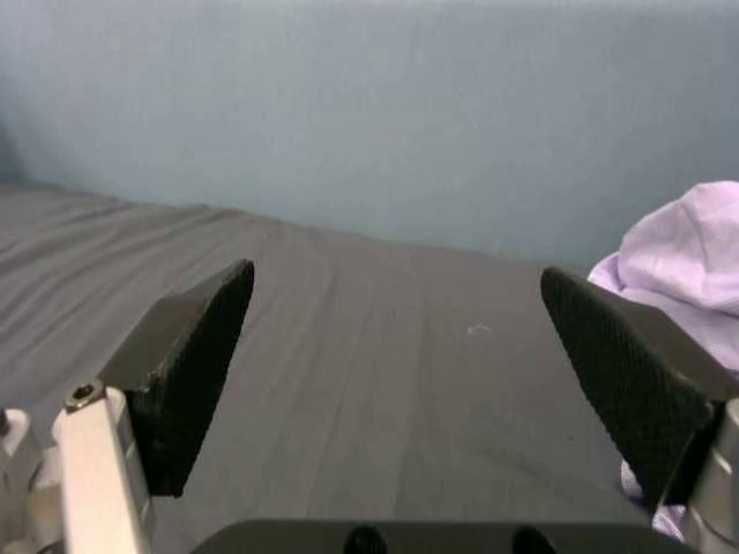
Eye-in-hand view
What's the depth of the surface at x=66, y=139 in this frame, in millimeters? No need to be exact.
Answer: 759 millimetres.
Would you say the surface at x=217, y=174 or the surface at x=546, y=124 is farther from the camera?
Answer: The surface at x=217, y=174.
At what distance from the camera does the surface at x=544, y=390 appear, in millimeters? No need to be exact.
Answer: 365 millimetres.
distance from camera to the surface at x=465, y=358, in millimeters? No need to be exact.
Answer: 394 millimetres.
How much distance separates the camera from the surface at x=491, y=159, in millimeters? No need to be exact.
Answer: 616 millimetres.
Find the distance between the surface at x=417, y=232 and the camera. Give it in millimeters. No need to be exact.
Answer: 677 millimetres.
